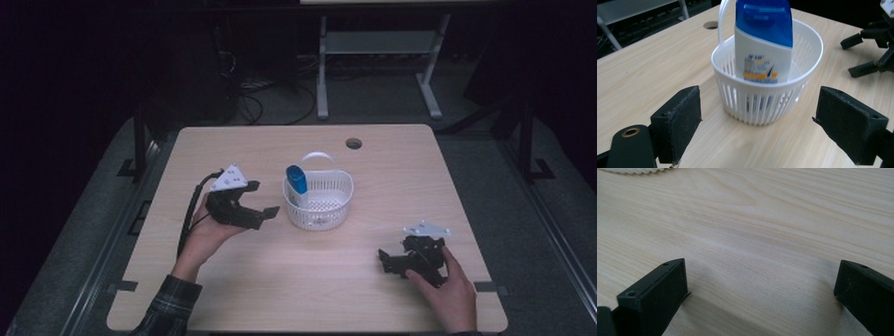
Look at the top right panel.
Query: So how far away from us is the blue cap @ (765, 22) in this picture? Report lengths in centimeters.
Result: 12.2
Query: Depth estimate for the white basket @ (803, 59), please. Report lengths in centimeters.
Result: 24.5
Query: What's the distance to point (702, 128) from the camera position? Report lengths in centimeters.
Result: 22.5
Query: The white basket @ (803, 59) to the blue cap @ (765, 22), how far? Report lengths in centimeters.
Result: 14.6
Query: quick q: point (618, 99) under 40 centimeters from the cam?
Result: Yes
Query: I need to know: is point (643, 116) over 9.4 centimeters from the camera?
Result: Yes
